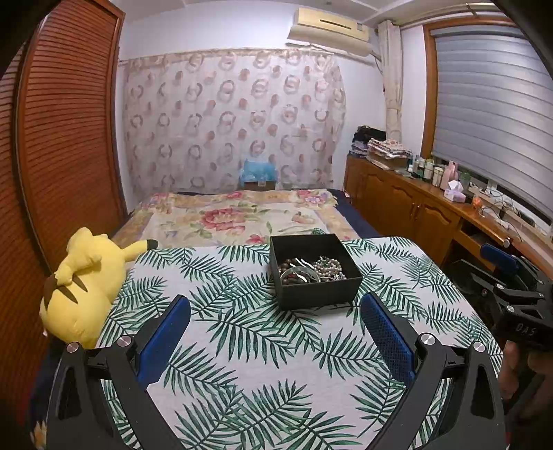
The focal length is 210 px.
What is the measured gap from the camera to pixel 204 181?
207.2 centimetres

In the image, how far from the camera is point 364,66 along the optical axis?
166.1 cm

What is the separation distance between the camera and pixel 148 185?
1.953m

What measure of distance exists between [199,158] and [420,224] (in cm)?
204.6

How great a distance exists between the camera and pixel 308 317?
12.01 inches

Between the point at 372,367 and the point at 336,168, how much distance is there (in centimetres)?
230.9

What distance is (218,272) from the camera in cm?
38.0

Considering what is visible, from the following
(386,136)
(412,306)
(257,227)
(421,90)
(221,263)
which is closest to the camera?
(412,306)

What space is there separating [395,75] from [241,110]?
1.662 meters

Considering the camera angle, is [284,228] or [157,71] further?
[157,71]

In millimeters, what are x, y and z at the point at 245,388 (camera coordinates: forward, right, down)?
(204, -37, 182)

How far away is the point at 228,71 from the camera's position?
5.112 ft

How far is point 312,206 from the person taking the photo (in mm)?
1409

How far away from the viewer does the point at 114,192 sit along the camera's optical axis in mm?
1007

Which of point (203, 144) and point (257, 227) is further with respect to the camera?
point (203, 144)

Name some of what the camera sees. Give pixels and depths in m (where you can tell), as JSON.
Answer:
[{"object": "brown bead bracelet", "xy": [289, 268]}, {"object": "louvred wardrobe", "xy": [62, 138]}, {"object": "leaf-print cloth", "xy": [242, 346], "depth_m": 0.257}, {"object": "wooden cabinet", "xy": [415, 204], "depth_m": 1.307}, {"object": "yellow plush toy", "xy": [83, 287]}, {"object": "floral bed cover", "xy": [235, 214], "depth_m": 1.250}]

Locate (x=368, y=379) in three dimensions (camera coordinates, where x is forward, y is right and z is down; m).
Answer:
(0.210, 0.119, 0.186)

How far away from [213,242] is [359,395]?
889mm
